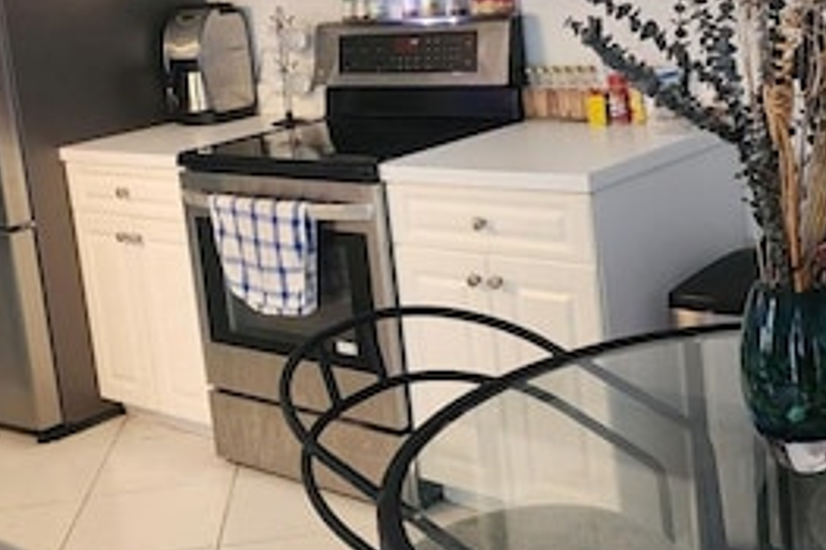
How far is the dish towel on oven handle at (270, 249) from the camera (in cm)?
347.7
